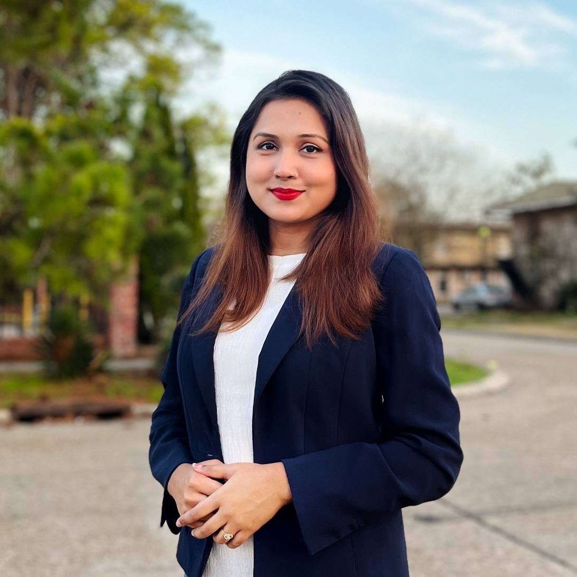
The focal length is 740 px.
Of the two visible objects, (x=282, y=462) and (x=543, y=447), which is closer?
(x=282, y=462)

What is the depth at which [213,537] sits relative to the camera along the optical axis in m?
1.49

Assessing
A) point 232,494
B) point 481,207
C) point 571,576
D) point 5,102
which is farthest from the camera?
point 481,207

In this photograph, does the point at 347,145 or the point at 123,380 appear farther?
the point at 123,380

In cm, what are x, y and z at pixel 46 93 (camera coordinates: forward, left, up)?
(2300, 751, 604)

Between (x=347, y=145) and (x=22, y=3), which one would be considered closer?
(x=347, y=145)

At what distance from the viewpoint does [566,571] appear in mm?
3930

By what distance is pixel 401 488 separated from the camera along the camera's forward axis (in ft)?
4.67

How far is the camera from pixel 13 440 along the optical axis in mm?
7492

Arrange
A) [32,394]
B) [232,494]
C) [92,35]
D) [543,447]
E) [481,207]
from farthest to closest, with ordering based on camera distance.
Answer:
[481,207] > [92,35] > [32,394] > [543,447] > [232,494]

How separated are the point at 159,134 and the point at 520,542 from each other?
10.2 metres

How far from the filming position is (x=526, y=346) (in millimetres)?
19328

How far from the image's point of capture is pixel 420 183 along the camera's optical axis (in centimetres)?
4300

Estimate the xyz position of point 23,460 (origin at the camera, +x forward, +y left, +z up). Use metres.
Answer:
(6.58, 2.35, -1.52)

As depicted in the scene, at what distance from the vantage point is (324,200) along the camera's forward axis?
5.35ft

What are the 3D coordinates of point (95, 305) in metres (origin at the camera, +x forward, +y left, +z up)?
(14.02, 3.64, -0.33)

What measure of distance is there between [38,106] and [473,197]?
95.6 ft

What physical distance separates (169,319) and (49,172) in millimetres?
2908

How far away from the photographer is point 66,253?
9.05m

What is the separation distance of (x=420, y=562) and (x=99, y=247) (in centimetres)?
599

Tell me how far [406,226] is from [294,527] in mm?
42269

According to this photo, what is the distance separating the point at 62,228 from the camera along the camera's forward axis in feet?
29.5

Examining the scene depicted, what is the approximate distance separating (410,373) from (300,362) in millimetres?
217
